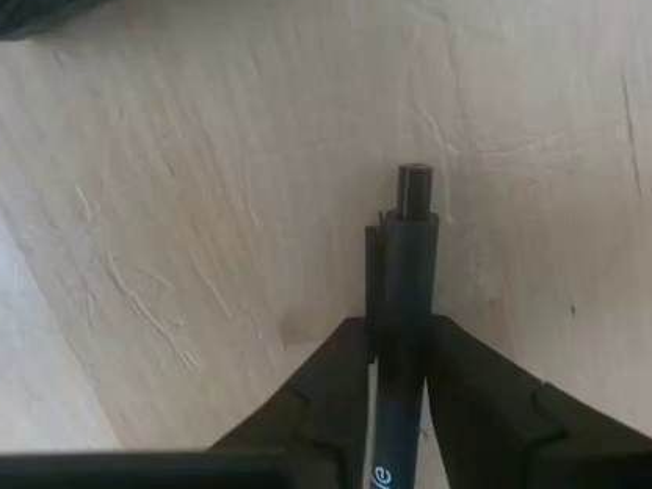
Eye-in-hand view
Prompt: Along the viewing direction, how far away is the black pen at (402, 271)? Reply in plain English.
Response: About 84 mm.

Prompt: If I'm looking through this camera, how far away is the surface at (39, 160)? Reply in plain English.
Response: I'd estimate 90 mm.

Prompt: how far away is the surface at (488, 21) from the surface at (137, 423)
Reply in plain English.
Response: Straight line: 102 mm.

